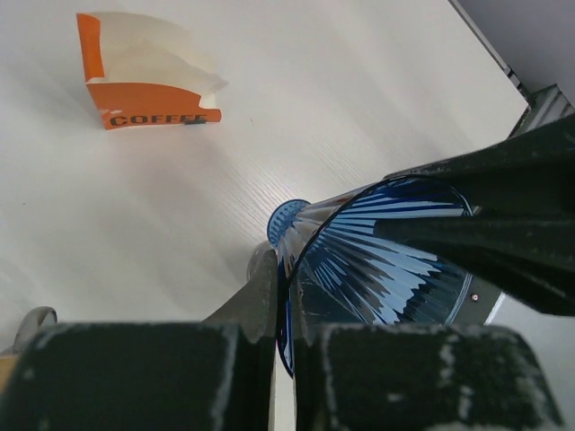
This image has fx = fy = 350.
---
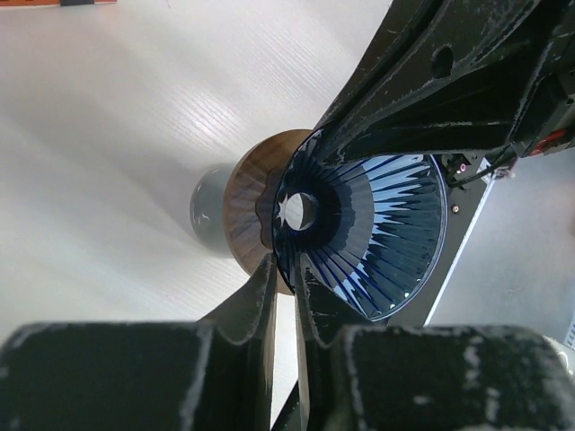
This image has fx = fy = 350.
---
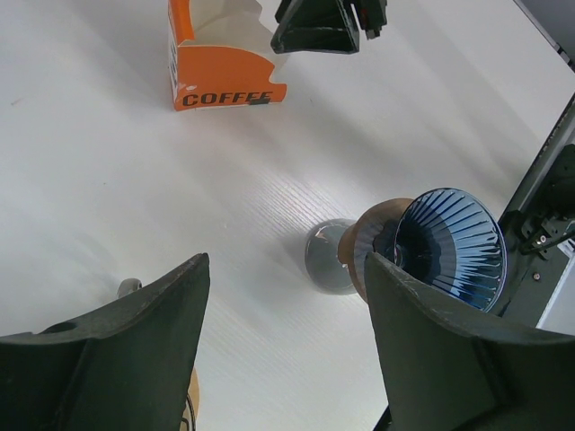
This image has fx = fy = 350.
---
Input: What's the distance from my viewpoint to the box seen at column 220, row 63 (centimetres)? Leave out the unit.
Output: 30.0
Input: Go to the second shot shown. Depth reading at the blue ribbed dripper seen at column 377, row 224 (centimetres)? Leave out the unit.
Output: 20.0
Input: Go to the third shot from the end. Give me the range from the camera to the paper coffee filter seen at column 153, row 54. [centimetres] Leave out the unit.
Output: 29.8
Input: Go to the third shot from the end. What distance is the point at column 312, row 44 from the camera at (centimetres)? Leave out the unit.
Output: 47.9
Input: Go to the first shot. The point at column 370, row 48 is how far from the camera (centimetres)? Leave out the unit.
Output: 51.3
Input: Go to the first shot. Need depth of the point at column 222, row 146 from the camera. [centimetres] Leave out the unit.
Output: 42.0
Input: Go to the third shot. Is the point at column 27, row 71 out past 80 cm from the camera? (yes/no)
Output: no
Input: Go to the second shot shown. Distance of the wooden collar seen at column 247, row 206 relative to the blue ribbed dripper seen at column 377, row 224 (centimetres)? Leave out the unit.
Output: 7.4
